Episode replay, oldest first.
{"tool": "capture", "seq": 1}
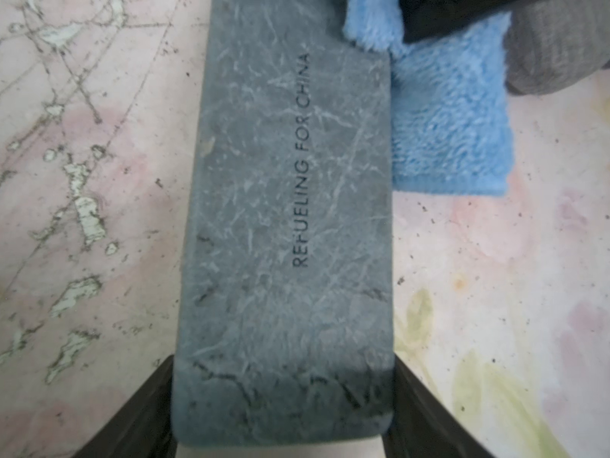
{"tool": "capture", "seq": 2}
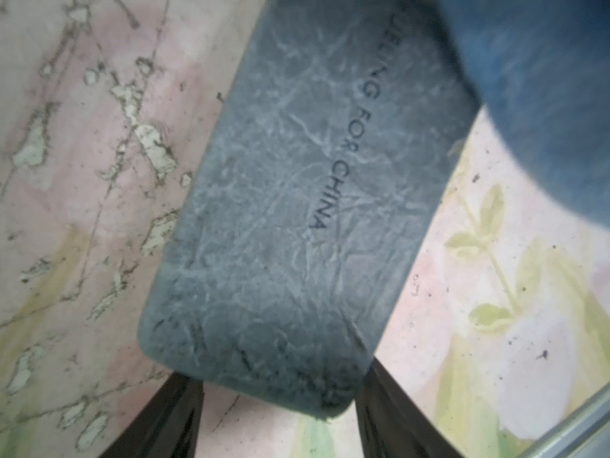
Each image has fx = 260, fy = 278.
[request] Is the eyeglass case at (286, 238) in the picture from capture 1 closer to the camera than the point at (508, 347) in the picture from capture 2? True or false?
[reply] true
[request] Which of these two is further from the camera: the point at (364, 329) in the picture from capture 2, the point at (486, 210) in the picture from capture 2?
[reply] point at (486, 210) in the picture from capture 2
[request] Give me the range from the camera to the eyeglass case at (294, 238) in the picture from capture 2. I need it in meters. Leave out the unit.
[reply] 0.066
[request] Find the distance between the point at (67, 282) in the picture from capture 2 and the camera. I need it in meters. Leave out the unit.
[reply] 0.079
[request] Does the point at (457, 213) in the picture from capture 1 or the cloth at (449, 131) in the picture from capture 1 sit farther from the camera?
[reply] point at (457, 213) in the picture from capture 1
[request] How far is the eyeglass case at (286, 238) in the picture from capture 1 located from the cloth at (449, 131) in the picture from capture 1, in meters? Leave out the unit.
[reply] 0.065
